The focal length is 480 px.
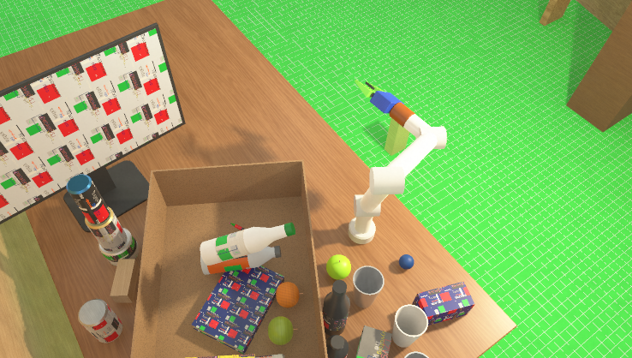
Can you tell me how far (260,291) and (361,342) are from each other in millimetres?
281

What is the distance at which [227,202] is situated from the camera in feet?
4.597

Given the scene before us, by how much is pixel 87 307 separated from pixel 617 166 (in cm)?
252.3

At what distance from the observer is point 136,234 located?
4.378 ft

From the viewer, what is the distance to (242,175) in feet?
4.289

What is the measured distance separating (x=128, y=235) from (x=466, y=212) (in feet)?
5.251

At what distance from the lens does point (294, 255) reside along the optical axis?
4.290 ft

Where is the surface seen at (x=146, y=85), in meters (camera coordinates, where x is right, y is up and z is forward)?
(-0.435, 0.240, 1.232)

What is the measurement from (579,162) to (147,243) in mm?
2232

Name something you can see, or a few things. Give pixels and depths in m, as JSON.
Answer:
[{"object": "bottle", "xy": [242, 242], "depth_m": 1.134}, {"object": "monitor", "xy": [64, 131], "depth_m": 1.156}, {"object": "can", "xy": [88, 199], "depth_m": 1.049}]

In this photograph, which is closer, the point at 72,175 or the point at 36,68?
the point at 72,175

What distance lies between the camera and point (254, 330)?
1.158 m

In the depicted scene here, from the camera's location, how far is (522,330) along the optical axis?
1.986 metres

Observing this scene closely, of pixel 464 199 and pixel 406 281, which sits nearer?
pixel 406 281

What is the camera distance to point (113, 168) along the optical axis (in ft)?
4.766

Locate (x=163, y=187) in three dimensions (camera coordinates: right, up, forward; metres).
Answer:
(-0.418, -0.025, 1.314)

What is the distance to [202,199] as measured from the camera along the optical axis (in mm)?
1381

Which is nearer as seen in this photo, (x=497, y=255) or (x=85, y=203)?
(x=85, y=203)
